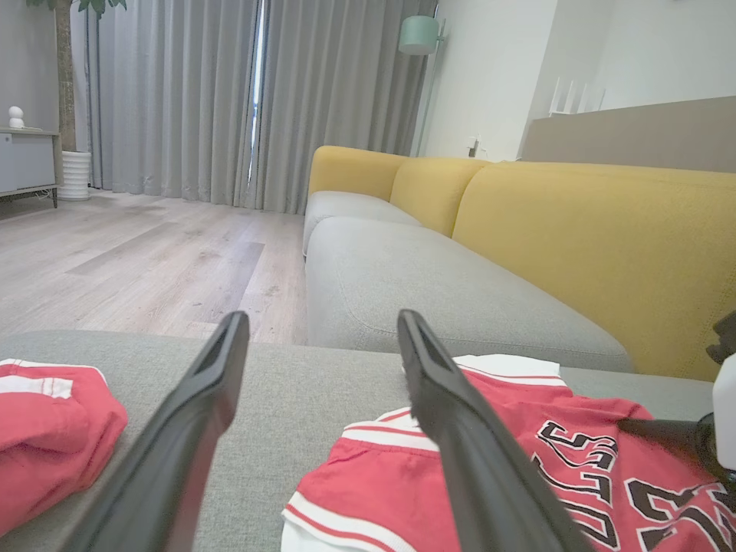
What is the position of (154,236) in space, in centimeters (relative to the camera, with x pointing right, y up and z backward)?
(-123.5, 23.2, -205.4)

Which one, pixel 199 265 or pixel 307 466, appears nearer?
pixel 307 466

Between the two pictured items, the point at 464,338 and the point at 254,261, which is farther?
the point at 254,261

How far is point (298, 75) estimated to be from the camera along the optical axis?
3.283 meters

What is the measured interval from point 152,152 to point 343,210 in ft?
8.021

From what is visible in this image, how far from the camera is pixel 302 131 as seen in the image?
3.414 m

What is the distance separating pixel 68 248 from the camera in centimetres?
162.0

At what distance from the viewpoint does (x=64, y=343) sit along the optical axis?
348mm

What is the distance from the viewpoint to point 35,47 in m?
2.321

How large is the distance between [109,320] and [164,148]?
270.6cm

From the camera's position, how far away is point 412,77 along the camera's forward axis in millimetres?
3479

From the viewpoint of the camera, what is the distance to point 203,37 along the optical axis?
306.7cm

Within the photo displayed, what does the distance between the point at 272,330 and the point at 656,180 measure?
1.075 metres

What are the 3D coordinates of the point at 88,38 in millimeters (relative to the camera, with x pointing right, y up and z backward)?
(-2320, 1999, -2874)

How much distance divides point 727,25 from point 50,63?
3.766 m

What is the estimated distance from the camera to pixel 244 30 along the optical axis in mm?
3110

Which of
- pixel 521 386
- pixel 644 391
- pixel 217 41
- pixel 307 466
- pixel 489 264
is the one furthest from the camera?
pixel 217 41
